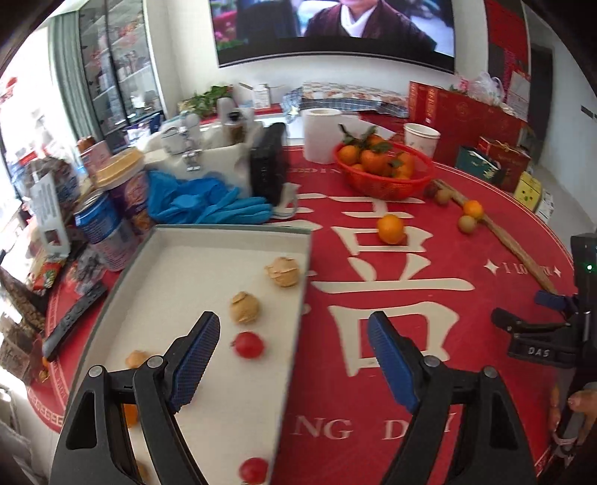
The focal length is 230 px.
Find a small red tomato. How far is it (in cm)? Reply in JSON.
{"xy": [248, 345], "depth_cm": 16.7}
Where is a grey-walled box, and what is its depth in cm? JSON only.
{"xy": [295, 336], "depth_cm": 17.4}
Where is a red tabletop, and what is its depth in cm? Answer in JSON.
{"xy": [466, 336], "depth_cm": 16.7}
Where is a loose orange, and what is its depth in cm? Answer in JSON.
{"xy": [390, 228], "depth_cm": 24.1}
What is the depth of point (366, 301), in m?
0.211
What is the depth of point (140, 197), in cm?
26.3
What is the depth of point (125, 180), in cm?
23.1
